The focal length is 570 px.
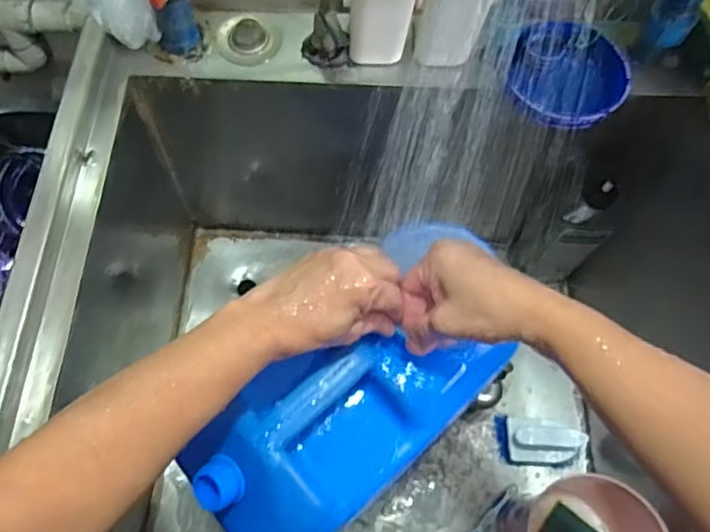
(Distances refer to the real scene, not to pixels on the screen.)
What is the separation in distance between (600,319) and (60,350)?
1.402ft

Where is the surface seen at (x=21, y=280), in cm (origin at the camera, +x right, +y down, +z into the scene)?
(-29.3, 1.3, 47.3)

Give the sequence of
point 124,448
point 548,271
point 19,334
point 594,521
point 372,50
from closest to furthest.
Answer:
point 124,448, point 19,334, point 372,50, point 594,521, point 548,271

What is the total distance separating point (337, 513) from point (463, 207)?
0.57 meters

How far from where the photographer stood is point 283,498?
1.470 feet

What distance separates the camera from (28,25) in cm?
72.6

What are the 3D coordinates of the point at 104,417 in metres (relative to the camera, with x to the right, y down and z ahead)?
(-0.146, 0.087, 0.320)

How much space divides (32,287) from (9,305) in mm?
25

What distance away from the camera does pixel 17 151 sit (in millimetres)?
712

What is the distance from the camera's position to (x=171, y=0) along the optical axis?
55.6cm

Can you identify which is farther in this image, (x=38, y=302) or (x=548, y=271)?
(x=548, y=271)

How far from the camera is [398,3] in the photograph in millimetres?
574

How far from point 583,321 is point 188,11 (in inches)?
19.18

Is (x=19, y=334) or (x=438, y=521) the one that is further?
(x=438, y=521)

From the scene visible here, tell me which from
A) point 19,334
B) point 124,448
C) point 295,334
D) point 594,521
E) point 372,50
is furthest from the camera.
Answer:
point 594,521

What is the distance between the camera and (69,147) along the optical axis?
53.9 cm

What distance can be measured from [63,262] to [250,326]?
0.25 metres

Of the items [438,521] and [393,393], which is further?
[438,521]

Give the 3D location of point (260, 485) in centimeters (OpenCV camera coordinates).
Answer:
(-7.5, 16.6, 43.8)

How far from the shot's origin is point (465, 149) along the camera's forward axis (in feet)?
2.94

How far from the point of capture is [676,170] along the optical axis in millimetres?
682

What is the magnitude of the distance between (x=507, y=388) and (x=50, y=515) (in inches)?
28.10

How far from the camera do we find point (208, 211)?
0.95 meters
